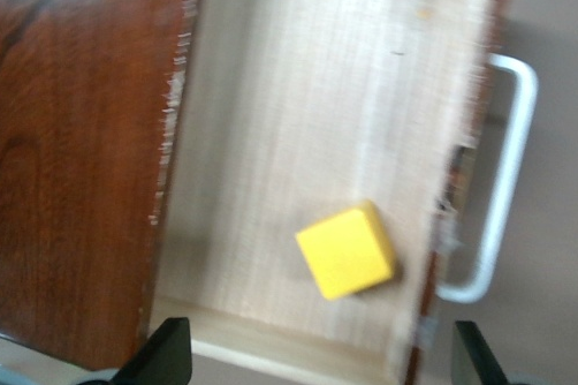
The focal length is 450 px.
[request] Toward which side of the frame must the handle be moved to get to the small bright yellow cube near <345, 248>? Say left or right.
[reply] left
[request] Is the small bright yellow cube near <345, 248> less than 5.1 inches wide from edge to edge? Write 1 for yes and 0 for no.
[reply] 1
